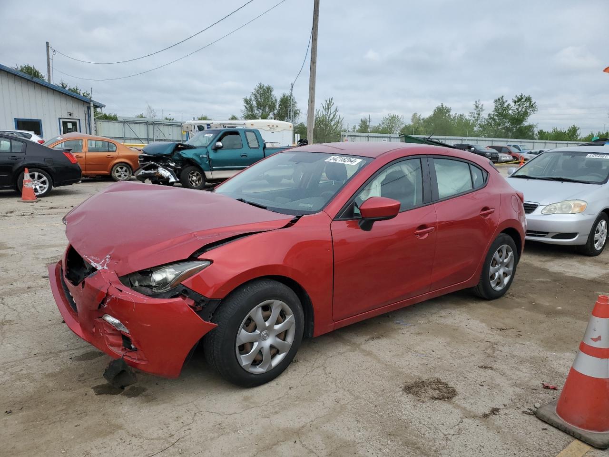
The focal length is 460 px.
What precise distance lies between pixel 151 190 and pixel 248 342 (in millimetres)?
1631

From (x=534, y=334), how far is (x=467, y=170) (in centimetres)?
166

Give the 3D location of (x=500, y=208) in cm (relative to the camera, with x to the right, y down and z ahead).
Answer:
(199, -20, 464)

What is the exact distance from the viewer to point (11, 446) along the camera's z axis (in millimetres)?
2373

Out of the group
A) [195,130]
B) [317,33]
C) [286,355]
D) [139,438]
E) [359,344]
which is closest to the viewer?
[139,438]

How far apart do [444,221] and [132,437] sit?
290 centimetres

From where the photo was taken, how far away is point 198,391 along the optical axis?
2.97 m

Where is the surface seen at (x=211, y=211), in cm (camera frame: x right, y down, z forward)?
(-64, -12, 317)

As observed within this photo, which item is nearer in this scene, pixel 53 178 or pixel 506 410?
pixel 506 410

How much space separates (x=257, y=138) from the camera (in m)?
14.7

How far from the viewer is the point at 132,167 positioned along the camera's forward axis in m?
15.7

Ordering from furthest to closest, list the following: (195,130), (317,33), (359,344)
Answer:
(195,130), (317,33), (359,344)

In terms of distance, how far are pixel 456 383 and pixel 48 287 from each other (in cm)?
407

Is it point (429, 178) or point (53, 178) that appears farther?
point (53, 178)

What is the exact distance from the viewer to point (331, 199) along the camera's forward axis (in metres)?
3.47

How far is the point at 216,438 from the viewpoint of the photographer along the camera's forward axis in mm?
2502

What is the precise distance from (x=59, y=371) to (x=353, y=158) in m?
2.71

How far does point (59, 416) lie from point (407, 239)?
268cm

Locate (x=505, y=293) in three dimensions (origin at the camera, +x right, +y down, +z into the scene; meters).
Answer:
(2.19, 0.70, 5.02)

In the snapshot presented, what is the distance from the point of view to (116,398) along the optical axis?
2852mm

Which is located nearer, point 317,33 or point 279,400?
point 279,400

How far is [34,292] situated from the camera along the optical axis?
15.1 ft

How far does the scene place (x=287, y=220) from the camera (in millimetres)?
3166
